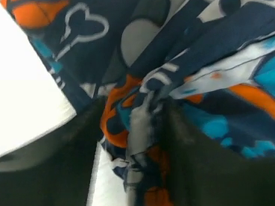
Where's the shorts @ (263, 37) relative to the claw, left or right? I'm going with right.
Robot self-check: advance 3 centimetres in gripper direction; still short of the shorts @ (263, 37)? No
